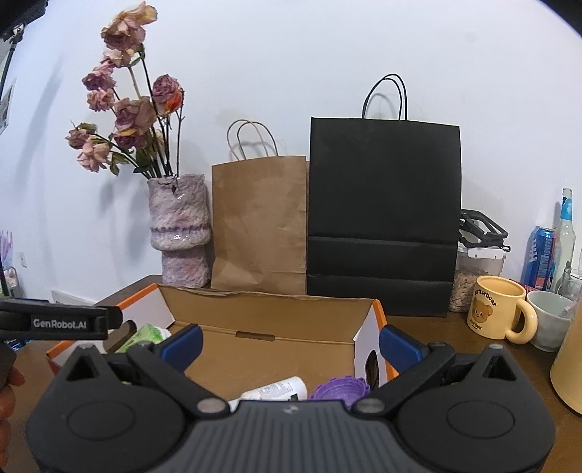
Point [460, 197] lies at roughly 14 inches from the camera.
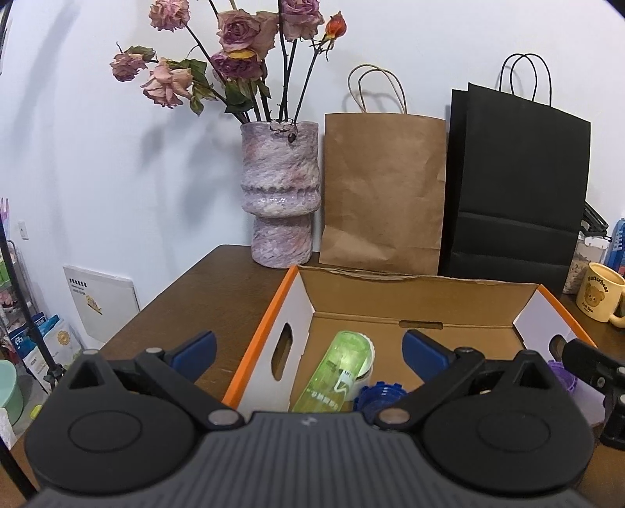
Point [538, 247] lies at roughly 15 inches from the camera.
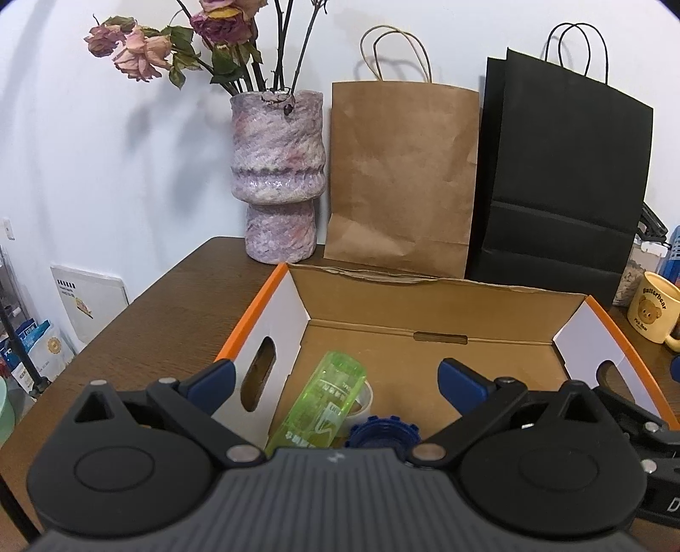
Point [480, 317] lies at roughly 12 inches from the camera.
